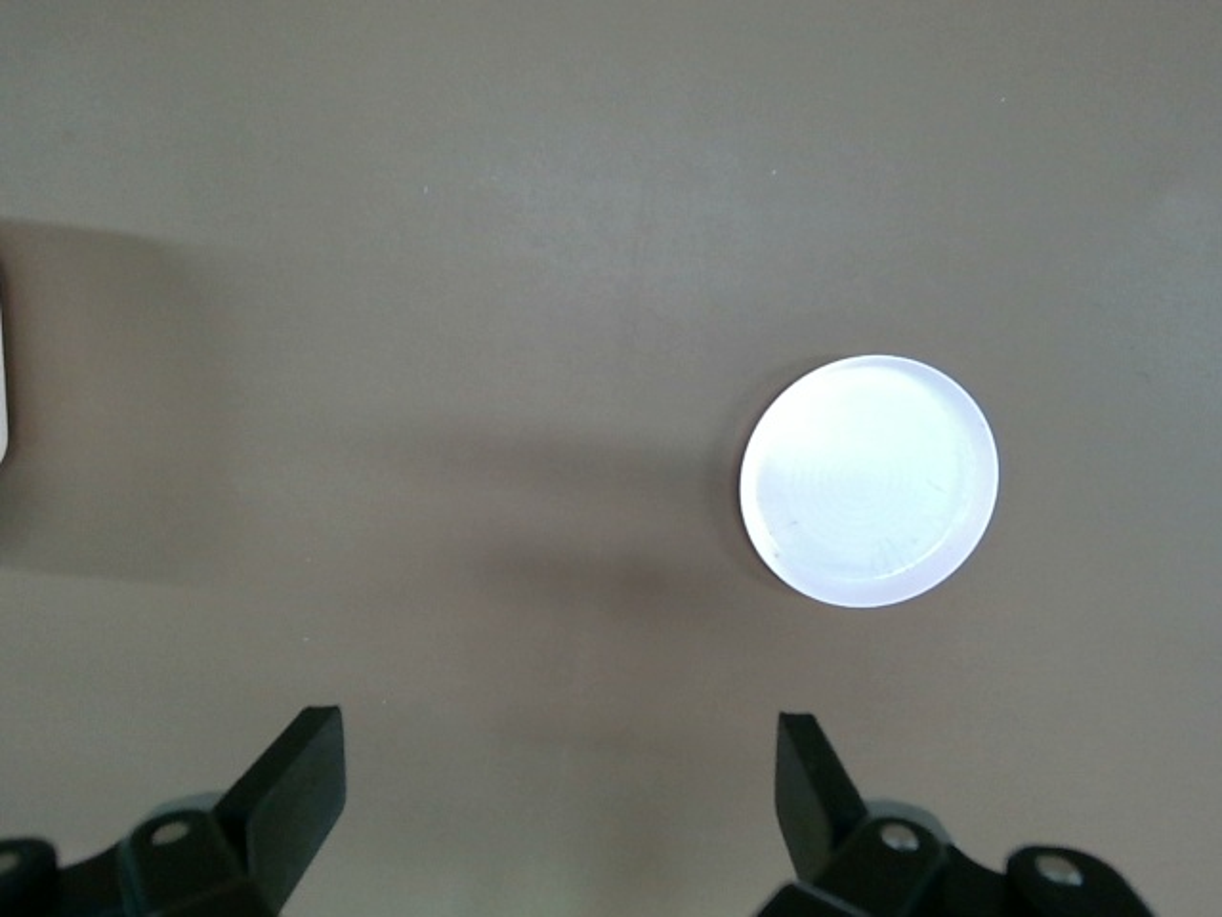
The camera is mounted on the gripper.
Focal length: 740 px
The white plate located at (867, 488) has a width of 18.6 cm.
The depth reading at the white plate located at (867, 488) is 54.4 cm.
